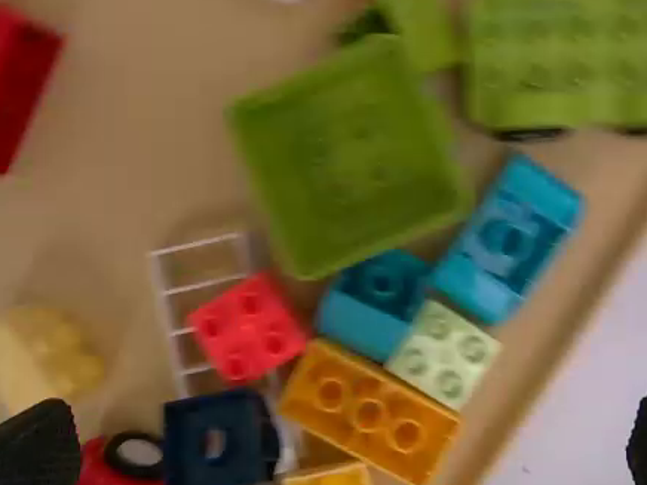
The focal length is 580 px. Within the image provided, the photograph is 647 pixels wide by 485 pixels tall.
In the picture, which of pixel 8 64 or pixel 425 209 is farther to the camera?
pixel 8 64

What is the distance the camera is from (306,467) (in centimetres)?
24.6

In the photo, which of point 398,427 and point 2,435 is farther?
point 398,427

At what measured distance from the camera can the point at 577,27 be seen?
0.196 metres

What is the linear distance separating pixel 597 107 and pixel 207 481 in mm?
189

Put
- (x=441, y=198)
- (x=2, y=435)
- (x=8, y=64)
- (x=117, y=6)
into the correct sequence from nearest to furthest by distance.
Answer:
(x=2, y=435) < (x=441, y=198) < (x=8, y=64) < (x=117, y=6)

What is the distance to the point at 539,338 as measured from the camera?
0.765 feet

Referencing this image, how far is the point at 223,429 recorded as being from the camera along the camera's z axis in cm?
20.8

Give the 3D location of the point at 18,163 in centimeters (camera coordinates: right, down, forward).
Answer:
(-12.9, -3.4, 25.0)

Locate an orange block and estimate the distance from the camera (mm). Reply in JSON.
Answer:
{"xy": [370, 413], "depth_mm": 222}

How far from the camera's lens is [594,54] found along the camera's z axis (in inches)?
7.72

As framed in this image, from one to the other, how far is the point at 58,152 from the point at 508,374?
0.686ft

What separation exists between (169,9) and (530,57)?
14.5 centimetres

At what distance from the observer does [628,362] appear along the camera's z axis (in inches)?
9.19

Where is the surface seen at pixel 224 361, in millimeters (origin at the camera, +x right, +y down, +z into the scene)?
(-35, 42, 210)

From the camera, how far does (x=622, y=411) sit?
0.772 ft

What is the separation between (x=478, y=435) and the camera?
0.785 ft

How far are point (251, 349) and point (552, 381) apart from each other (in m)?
0.123

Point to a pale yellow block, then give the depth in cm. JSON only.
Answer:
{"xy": [25, 358], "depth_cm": 22.4}
